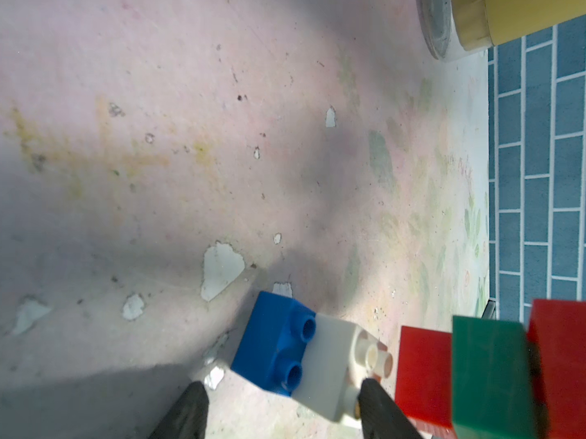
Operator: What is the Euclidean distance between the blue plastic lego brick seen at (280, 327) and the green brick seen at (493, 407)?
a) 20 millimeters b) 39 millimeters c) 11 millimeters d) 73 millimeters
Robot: d) 73 millimeters
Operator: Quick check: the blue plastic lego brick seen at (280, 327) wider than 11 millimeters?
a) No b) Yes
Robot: b) Yes
